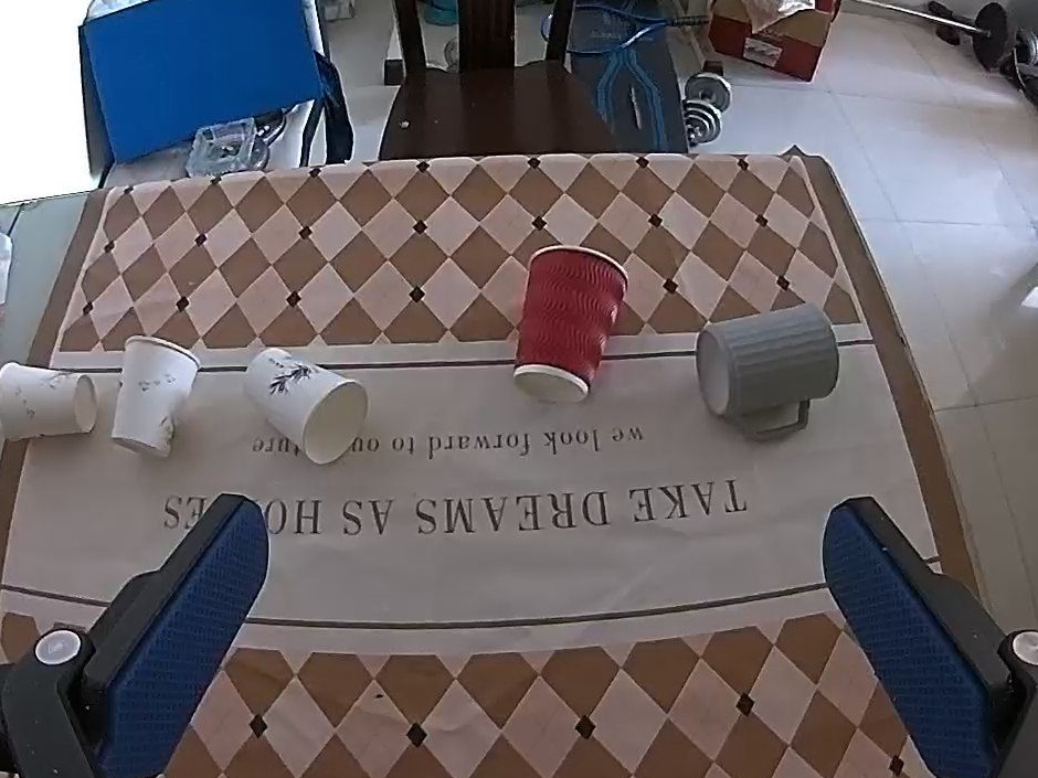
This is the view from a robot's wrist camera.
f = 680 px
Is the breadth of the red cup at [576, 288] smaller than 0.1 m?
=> Yep
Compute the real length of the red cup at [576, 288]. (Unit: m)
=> 0.133 m
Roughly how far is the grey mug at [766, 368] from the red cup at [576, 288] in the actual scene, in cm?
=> 17.2 cm
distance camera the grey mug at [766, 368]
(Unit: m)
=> 0.538 m
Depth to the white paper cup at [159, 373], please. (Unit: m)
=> 0.521 m
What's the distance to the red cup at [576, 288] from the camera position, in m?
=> 0.573 m
